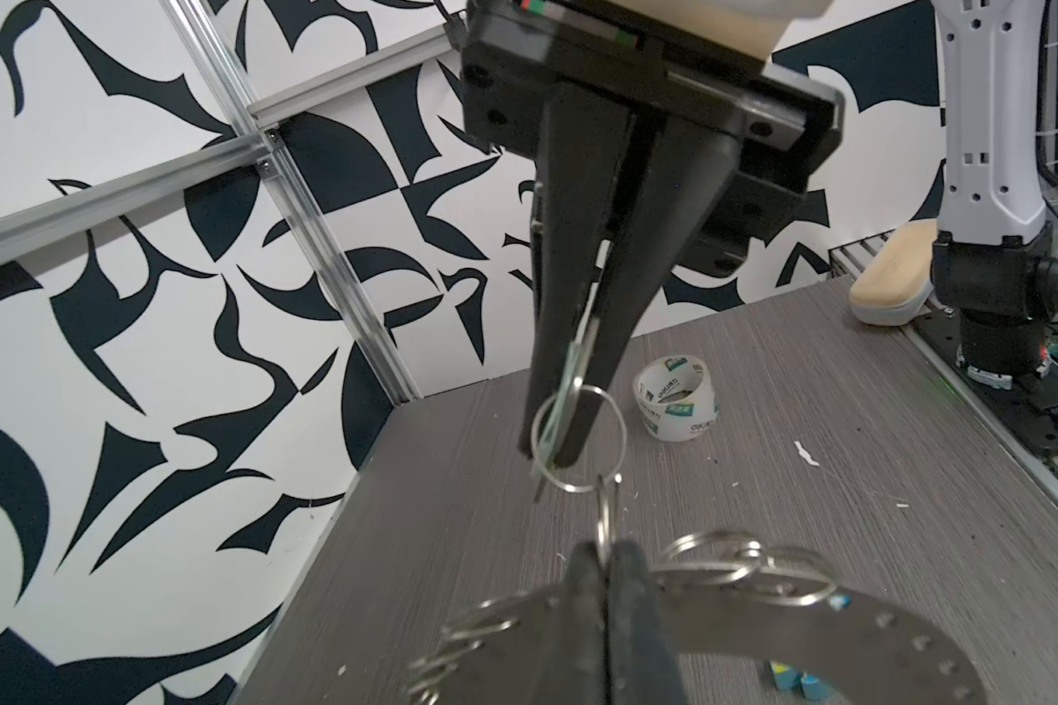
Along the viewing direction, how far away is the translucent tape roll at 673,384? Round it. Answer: Around 61 centimetres
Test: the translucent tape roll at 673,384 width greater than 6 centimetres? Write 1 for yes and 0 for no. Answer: 1
